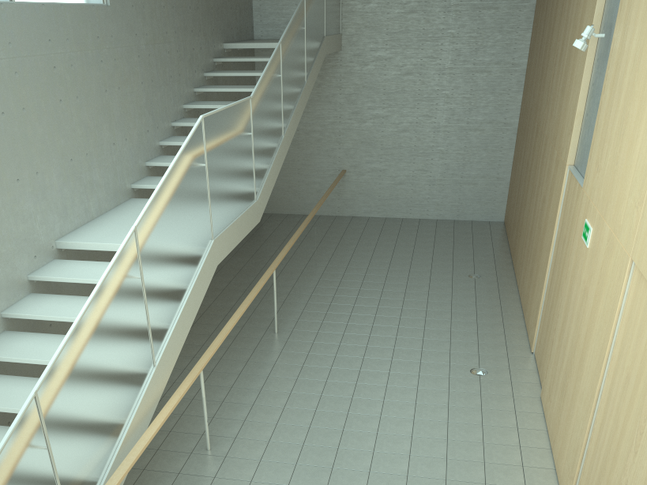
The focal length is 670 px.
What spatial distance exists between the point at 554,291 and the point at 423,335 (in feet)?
5.82

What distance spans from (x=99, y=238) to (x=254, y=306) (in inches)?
120

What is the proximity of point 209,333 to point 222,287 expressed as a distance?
166cm

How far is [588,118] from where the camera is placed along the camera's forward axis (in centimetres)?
685

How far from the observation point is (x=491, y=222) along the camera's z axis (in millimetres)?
13341

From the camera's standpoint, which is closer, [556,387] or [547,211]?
[556,387]

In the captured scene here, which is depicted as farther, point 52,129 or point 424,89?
point 424,89

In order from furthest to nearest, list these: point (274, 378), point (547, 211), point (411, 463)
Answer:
point (547, 211) → point (274, 378) → point (411, 463)

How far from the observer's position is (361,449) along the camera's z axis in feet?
19.1

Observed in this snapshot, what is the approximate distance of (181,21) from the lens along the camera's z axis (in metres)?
9.78

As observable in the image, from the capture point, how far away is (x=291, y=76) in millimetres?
9245

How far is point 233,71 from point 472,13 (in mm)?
4310

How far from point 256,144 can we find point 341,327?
7.88 ft

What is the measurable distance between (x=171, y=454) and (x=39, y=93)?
132 inches

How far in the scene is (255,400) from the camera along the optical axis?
670 cm

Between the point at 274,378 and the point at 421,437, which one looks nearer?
the point at 421,437

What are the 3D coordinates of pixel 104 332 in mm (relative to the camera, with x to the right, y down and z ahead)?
(-1362, 536, 4156)

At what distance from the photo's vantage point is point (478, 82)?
506 inches

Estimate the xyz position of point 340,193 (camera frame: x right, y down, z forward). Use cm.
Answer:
(33, -88, 1376)

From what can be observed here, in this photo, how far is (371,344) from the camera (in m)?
8.04

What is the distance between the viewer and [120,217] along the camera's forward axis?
7.31m

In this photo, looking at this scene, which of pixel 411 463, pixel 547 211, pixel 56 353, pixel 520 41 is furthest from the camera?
pixel 520 41

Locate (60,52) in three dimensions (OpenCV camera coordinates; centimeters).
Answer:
(-240, -166, 675)
